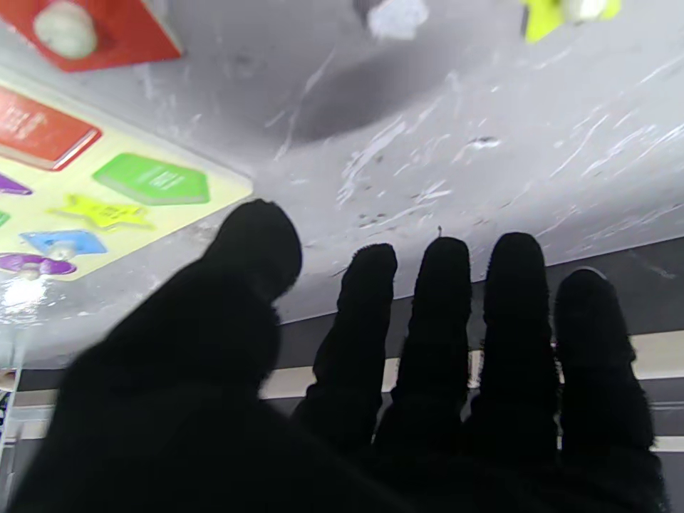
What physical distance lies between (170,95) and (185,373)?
12.7cm

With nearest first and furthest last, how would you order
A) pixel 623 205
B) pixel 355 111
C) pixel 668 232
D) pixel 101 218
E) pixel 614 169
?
pixel 355 111, pixel 614 169, pixel 101 218, pixel 623 205, pixel 668 232

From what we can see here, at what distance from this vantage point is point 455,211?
25.8cm

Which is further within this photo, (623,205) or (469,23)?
(623,205)

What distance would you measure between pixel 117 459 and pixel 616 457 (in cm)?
10.1

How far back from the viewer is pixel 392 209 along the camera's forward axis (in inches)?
9.87

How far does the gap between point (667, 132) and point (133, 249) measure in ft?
1.091

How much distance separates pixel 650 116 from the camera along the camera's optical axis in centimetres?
16.7

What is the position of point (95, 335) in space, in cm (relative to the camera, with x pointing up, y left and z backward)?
(-11.3, 34.8, -59.4)

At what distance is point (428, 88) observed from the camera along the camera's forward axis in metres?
0.149

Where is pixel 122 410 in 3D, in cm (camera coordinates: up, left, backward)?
(-2.1, 2.9, -5.6)

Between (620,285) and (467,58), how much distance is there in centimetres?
32.2

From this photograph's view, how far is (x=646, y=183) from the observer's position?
0.759 feet

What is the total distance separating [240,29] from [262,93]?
0.028 meters

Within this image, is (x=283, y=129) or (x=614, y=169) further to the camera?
(x=614, y=169)

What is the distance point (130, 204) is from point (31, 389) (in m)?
0.889

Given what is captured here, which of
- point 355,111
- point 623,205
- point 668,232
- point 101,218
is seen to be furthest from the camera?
point 668,232

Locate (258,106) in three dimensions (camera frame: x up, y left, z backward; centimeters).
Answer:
(6.0, 3.2, -15.8)

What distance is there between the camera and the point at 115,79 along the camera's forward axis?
5.68 inches

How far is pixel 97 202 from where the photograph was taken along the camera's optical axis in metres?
0.217

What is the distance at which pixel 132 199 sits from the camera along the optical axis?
215 mm

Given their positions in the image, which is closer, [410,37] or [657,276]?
[410,37]

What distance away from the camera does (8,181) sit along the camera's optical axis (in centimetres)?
19.5
